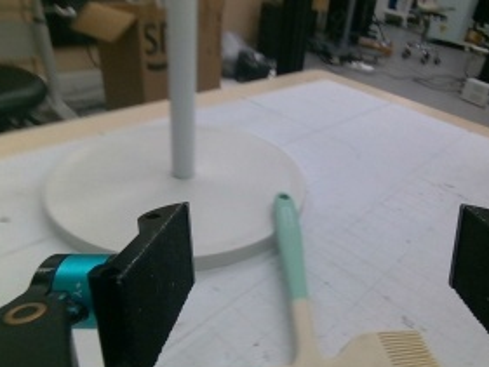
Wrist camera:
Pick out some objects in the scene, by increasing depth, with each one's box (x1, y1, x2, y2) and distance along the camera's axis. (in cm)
- white round stand: [44, 127, 306, 270]; 27.8 cm
- cardboard box: [73, 0, 224, 110]; 149.7 cm

